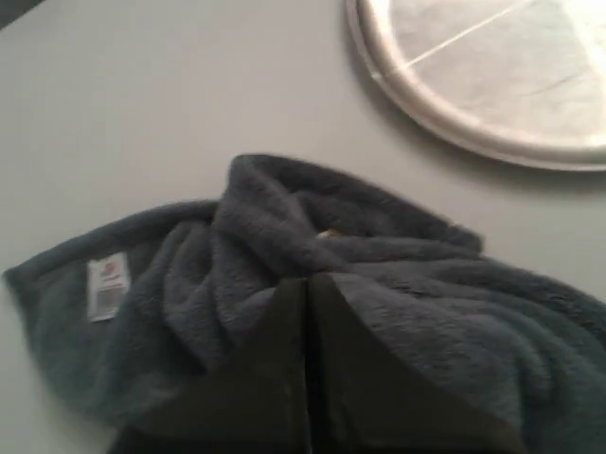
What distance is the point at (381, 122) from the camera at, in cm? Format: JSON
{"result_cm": 30.6}
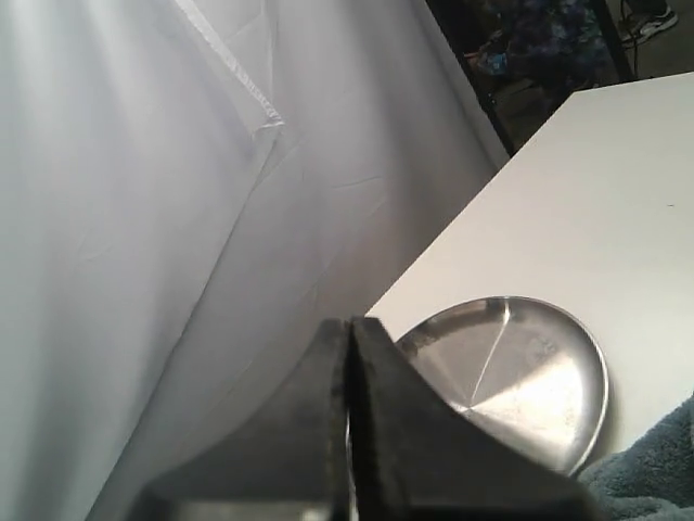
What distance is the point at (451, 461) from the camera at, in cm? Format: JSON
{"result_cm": 6.2}
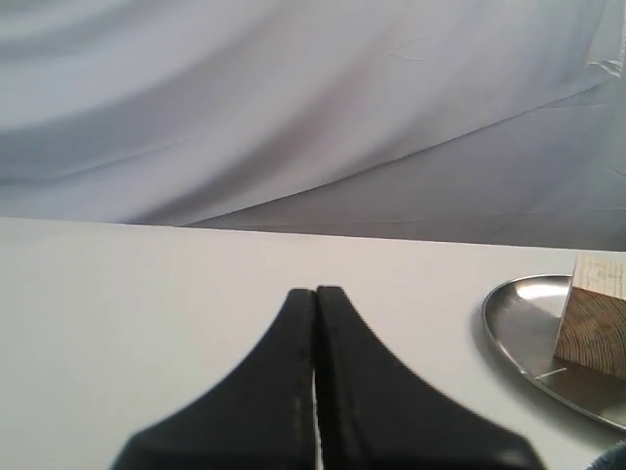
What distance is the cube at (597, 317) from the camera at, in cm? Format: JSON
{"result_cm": 44.4}
